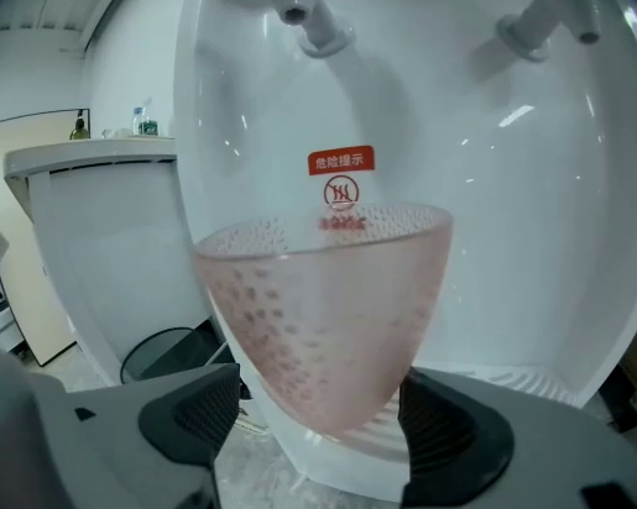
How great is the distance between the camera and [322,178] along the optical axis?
0.319 feet

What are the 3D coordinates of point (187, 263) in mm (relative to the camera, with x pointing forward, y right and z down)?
(542, -433, 23)

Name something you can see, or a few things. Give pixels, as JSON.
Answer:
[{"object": "drip tray", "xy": [522, 383]}]

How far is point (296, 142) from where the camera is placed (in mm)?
96

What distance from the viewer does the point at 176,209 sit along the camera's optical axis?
1.638 ft

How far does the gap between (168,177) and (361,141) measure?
0.630m

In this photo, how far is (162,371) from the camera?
1.281ft

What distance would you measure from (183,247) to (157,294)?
0.170 m

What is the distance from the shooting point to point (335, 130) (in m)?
0.086

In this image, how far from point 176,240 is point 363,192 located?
623 millimetres

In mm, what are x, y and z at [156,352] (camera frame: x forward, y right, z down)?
(401, -483, 281)

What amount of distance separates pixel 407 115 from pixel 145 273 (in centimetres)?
63.0

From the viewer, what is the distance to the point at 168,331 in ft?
1.486

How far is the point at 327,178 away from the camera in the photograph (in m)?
0.096

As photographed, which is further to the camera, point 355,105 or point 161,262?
point 161,262

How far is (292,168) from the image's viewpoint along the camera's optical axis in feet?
0.329

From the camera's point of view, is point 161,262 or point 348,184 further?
point 161,262
